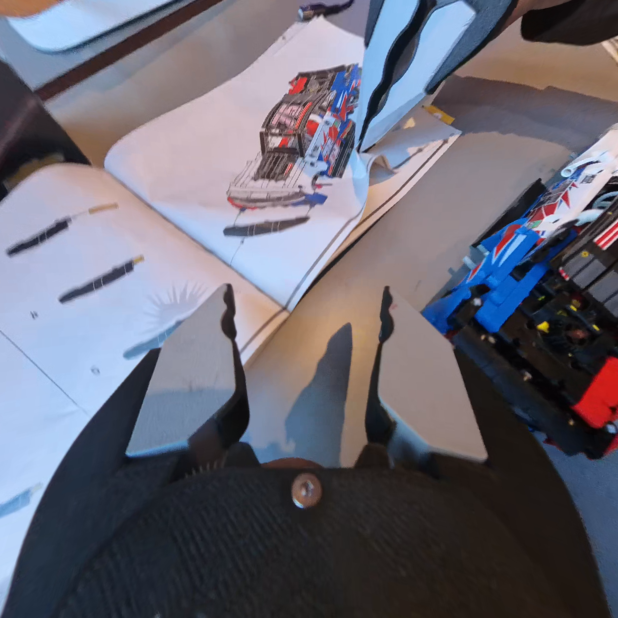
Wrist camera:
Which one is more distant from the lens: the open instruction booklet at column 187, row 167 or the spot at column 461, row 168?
spot at column 461, row 168
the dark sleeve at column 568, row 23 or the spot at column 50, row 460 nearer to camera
spot at column 50, row 460
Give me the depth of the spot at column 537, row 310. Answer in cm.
16.1
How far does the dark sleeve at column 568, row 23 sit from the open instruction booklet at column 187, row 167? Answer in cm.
31.1
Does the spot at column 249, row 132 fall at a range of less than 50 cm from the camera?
Yep.
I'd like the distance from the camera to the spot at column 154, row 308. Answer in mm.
160
